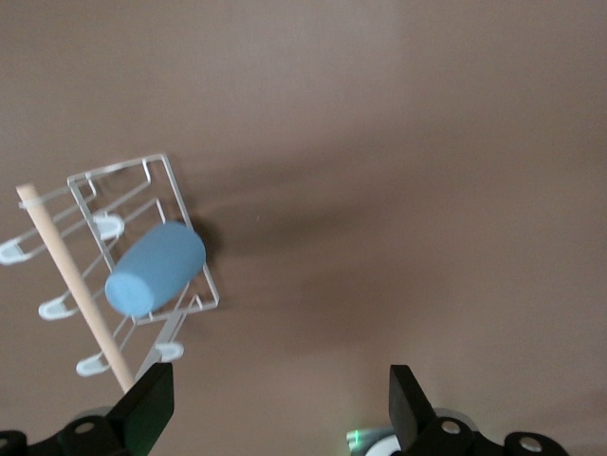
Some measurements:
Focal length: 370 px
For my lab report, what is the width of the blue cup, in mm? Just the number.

72

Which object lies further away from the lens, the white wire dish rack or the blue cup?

white wire dish rack

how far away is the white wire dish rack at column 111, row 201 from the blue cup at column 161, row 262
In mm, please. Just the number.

164

